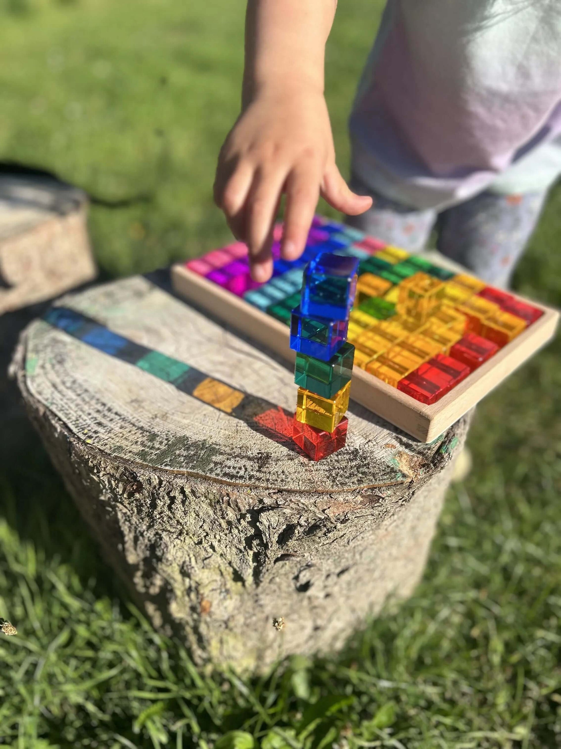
Question: Does the stacked cube tower have a width larger than 4 centimeters? True or false?
Answer: False

Question: Give me the width of the yellow translucent cube seen at 322,408, please. Give it in centimeters.
Answer: Somewhere near 1.6 centimeters.

Question: I'm wondering how far the green translucent cube seen at 325,371 is from the stacked cube tower seen at 323,354. Give it in centimeters.
Answer: Around 0.8 centimeters.

Question: How long is the stacked cube tower from one end to the other? Give it in centimeters.
Answer: It's about 9.0 centimeters long.

Question: Compared to 3 centimeters, is the green translucent cube seen at 325,371 wider? True or false?
Answer: False

Question: What width must the gripper clear to close on the blue translucent cube seen at 329,286? Give it in centimeters.
Answer: I'd put it at 2.2 centimeters.

